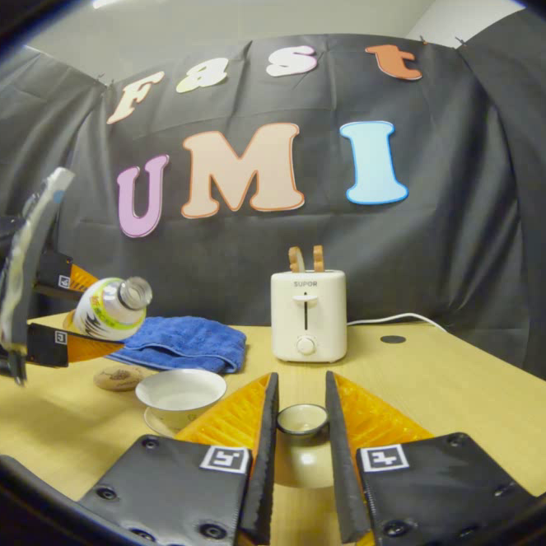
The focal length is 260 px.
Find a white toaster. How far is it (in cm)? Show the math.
Location: (309, 298)
Endpoints: (271, 317), (346, 315)
Apparent size = sqrt((346 - 271)^2 + (317 - 315)^2) = 75 px
True size ≈ 13.6 cm
Distance = focal length * true size / apparent size = 260 * 13.6 / 75 = 47.1 cm
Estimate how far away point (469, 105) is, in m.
0.650
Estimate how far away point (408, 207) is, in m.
0.728
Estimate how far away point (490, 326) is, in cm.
70.6
